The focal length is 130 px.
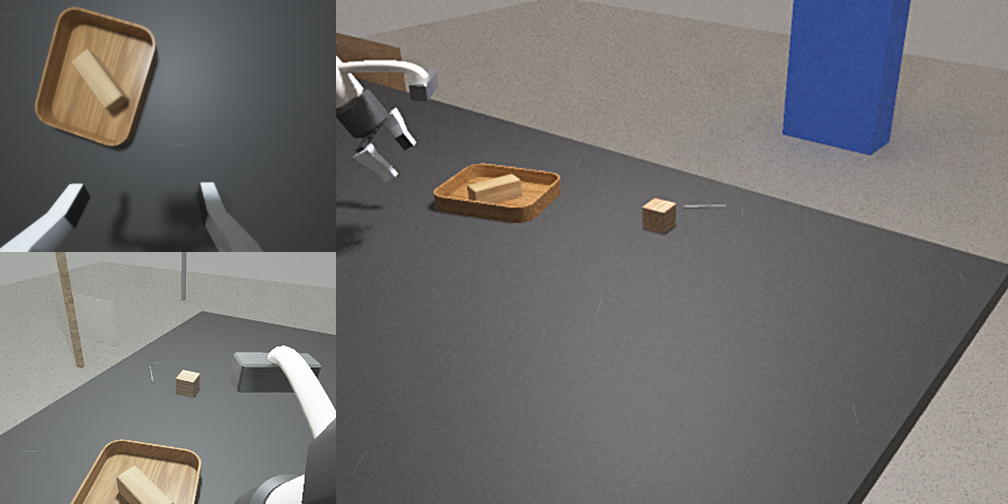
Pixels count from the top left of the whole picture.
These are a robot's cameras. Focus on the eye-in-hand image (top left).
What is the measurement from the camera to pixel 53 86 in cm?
19.8

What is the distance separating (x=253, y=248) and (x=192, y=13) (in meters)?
0.253

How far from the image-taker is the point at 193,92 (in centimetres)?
19.4

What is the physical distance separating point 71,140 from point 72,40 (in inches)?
5.92

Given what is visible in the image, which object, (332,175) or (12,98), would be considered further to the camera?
(12,98)

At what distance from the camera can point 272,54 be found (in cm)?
18.5

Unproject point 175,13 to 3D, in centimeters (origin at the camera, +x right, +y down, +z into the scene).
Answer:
(1.1, -16.1, 19.2)

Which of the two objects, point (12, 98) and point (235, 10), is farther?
point (12, 98)

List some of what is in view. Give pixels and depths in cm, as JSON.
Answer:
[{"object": "tray", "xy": [71, 92], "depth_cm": 20.4}, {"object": "block", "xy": [99, 80], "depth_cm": 17.0}]

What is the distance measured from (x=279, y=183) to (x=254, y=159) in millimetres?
48

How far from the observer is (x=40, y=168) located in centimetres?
21.4

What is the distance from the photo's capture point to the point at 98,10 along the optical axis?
0.655 feet

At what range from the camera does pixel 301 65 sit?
18.3 cm

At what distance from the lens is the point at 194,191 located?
0.199 meters

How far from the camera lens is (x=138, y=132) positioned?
0.202 meters

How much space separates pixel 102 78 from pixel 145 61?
65 millimetres

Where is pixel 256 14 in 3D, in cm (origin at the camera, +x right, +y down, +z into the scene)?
(12.1, -15.4, 18.5)
